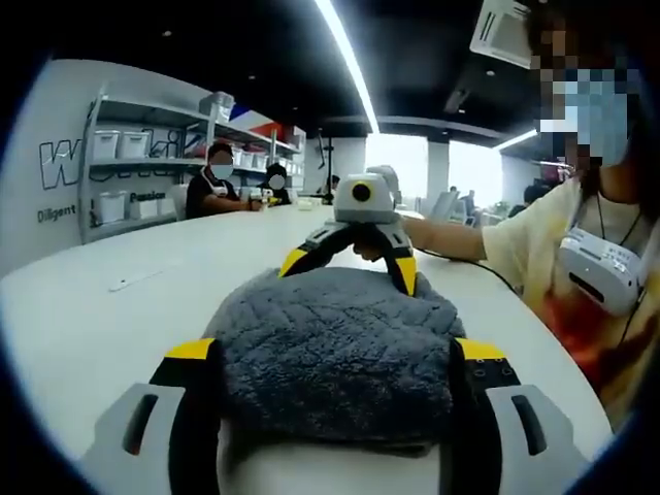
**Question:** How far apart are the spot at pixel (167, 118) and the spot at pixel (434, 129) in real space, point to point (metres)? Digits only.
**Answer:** 5.69

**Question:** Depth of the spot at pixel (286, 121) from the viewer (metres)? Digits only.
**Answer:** 4.57

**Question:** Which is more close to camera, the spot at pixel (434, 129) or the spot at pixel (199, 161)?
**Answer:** spot at pixel (199, 161)

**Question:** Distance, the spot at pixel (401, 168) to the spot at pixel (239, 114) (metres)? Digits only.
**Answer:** 4.13

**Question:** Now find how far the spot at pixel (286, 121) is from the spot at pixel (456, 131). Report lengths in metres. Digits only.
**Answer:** 4.28

